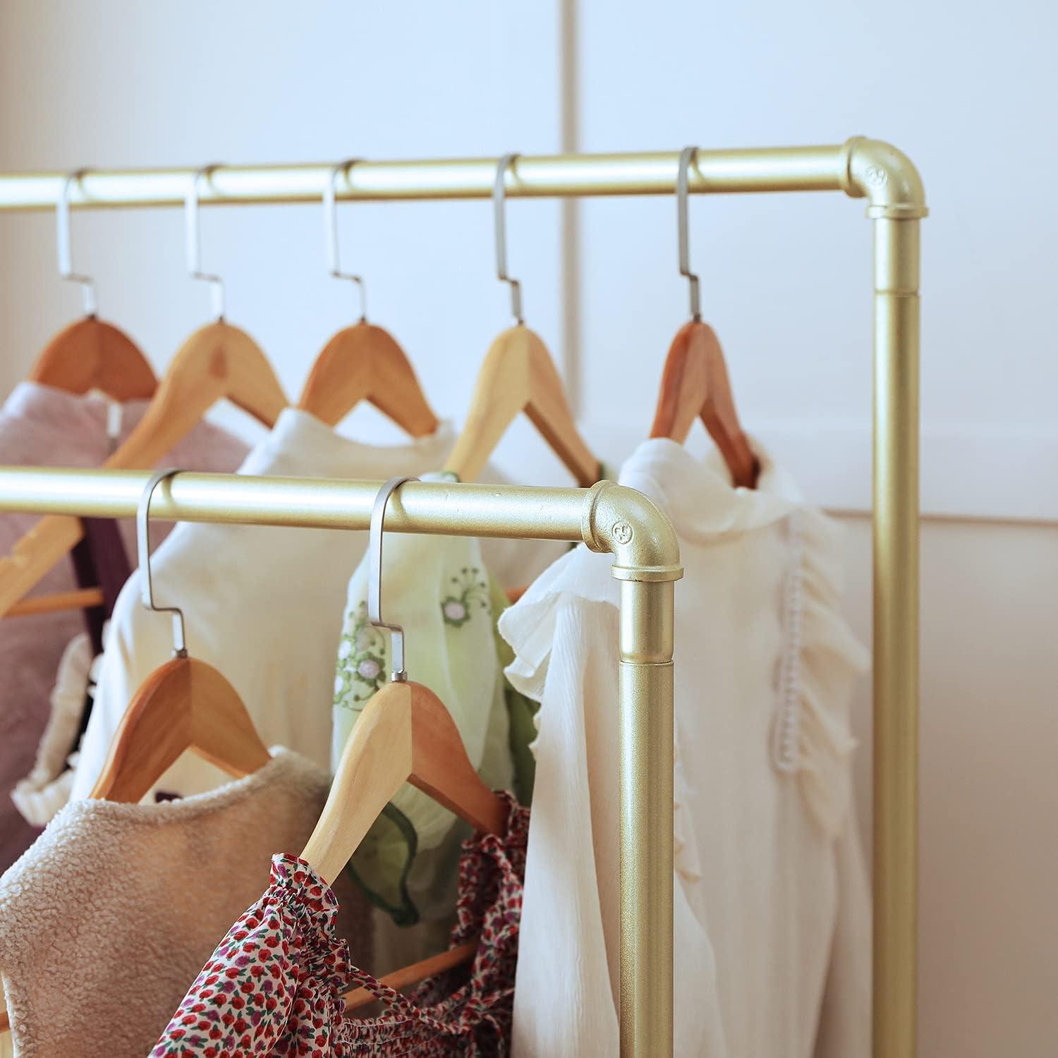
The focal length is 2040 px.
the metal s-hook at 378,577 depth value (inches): 37.7
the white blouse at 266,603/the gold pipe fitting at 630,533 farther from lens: white blouse
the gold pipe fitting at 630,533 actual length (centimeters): 5.5
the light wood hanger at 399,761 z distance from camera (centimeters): 97.5
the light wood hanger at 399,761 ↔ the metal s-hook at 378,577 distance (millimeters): 91
